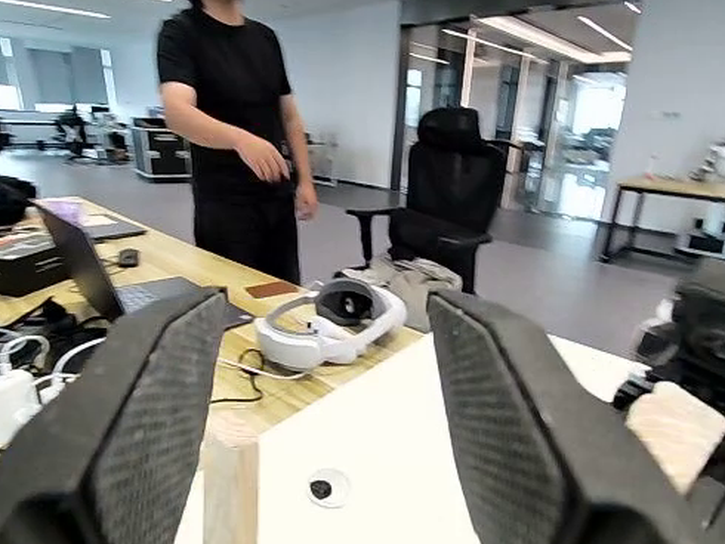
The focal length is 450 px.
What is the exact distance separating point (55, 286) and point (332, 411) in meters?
0.826

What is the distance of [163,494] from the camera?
0.067m

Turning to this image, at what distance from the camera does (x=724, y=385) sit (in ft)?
0.722

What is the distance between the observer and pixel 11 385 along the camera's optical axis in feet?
1.621

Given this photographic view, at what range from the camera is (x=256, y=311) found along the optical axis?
99.8 centimetres

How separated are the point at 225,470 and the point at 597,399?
0.770 feet

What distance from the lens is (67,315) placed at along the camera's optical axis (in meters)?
0.809

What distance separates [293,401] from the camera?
0.684 meters

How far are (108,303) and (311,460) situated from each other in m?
0.499

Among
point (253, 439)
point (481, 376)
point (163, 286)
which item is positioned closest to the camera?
point (481, 376)

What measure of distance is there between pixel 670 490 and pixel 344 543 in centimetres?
48.1

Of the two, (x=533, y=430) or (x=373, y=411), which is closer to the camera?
(x=533, y=430)

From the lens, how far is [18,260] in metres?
0.973

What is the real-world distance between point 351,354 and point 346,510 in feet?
1.024

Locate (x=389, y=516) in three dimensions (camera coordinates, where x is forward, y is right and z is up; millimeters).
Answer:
(493, 30, -273)

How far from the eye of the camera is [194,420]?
0.081 metres

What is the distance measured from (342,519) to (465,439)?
0.469m

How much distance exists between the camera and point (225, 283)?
117.8 centimetres

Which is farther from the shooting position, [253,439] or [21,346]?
[21,346]

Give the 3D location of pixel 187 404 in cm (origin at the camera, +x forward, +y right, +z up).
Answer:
(7.6, -3.1, -2.3)

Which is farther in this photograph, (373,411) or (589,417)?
(373,411)

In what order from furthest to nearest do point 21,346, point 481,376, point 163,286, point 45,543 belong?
point 163,286 > point 21,346 > point 481,376 > point 45,543

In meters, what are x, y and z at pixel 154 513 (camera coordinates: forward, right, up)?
(0.064, -0.031, -0.036)
